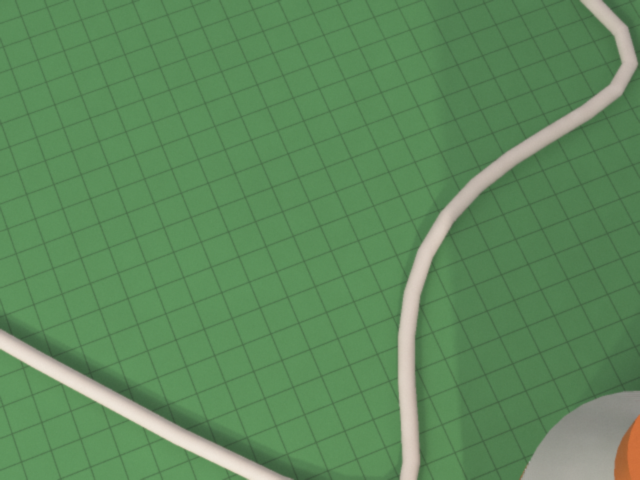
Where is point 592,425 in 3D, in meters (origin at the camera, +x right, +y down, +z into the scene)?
(0.058, 0.039, 0.293)

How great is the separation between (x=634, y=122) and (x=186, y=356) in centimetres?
16.9

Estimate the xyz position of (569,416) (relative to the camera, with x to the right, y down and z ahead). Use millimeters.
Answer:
(55, 39, 306)

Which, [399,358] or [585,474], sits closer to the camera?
[585,474]

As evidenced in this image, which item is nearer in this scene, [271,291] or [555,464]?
[555,464]

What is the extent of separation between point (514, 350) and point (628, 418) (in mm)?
148

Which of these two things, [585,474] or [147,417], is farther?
[147,417]

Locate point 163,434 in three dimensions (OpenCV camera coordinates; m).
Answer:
(-0.047, 0.059, 0.418)

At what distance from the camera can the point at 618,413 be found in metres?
0.29

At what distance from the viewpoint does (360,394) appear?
427 mm

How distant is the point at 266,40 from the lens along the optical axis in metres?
0.48

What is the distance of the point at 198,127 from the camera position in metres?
0.46

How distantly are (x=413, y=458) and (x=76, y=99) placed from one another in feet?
0.55

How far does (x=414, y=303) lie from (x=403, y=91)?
3.10 inches

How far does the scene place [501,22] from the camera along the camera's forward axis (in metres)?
0.48

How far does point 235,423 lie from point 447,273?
83 millimetres

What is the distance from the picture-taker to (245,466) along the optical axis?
0.41 m

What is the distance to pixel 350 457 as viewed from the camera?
1.375 feet

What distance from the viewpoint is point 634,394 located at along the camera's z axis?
30.5cm

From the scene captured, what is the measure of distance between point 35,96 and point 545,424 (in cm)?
20.2

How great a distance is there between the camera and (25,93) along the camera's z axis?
46.9cm
